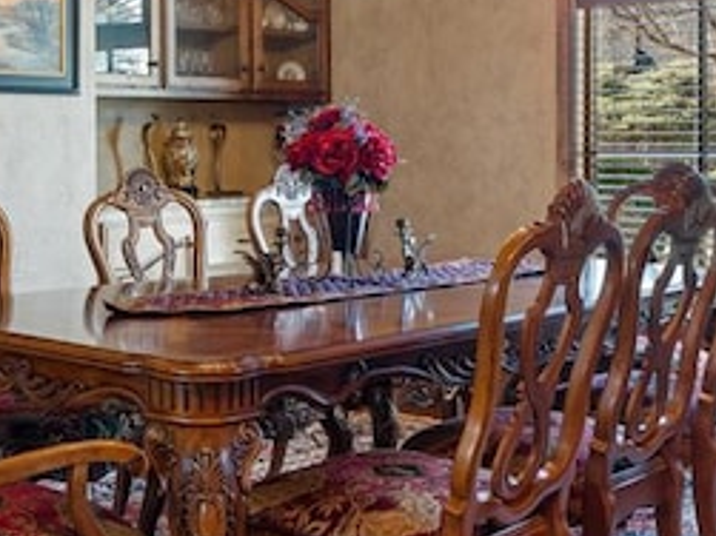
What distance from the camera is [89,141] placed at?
14.8ft

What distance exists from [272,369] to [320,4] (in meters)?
4.17

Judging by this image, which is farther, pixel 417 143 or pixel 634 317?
pixel 417 143

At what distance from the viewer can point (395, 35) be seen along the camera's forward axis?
5723mm

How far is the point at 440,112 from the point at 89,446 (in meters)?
3.92

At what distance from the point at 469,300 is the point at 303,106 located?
3.27 metres

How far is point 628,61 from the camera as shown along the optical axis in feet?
16.5

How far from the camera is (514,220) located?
5394 millimetres

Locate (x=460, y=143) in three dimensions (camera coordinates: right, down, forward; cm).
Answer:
(47, -58, 556)

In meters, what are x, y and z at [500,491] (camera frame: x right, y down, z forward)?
(0.24, 0.39, 2.19)

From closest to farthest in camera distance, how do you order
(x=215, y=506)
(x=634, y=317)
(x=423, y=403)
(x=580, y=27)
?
1. (x=215, y=506)
2. (x=634, y=317)
3. (x=423, y=403)
4. (x=580, y=27)

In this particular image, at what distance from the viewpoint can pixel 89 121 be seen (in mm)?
4510

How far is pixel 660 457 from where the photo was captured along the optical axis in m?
2.84

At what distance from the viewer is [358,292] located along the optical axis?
2.88 meters

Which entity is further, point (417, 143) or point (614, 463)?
point (417, 143)

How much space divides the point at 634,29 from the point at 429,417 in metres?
1.80

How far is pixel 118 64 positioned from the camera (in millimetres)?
5078

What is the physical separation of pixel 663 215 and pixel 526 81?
9.76 ft

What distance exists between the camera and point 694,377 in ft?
9.28

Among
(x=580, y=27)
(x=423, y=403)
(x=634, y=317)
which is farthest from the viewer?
(x=580, y=27)

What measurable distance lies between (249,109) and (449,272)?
286 cm

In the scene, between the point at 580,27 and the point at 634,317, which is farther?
the point at 580,27

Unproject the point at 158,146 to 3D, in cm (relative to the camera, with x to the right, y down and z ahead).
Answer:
(-95, -58, 555)
